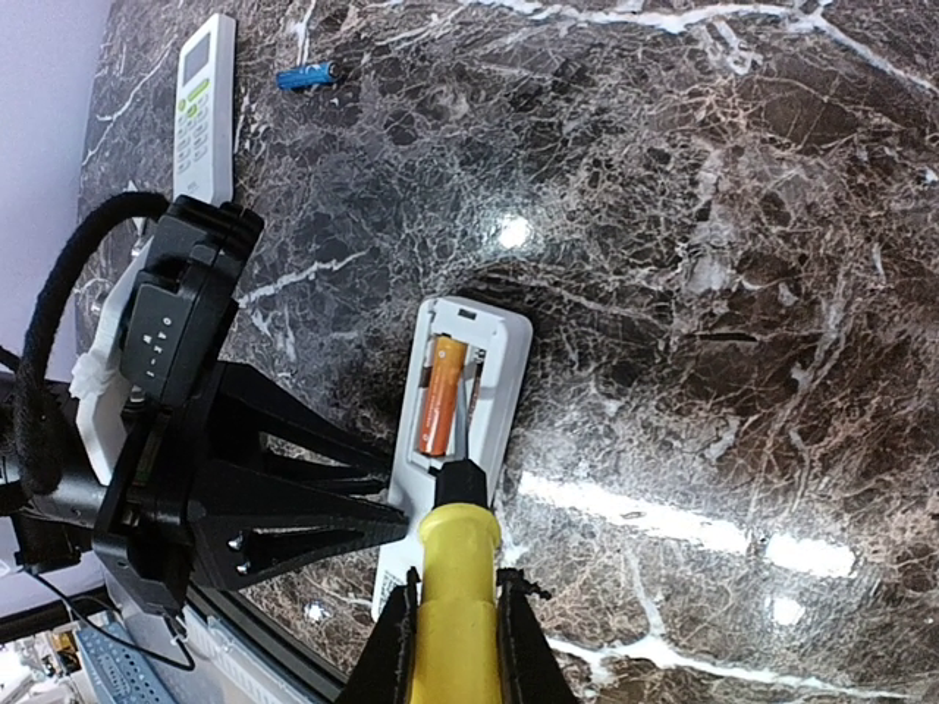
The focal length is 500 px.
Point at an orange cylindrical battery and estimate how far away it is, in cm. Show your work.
Location: (448, 351)
Edges: (432, 455), (452, 338)
Apparent size = √((452 - 432)² + (455 - 338)²) = 119 px
Physical size ≈ 4.2 cm
Distance from the camera = focal length · physical size / apparent size = 500 · 4.2 / 119 = 17.6 cm
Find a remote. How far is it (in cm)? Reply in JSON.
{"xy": [203, 135], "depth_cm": 25.4}
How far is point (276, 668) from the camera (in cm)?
30.3
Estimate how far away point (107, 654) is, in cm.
51.5
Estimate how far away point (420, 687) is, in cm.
6.0
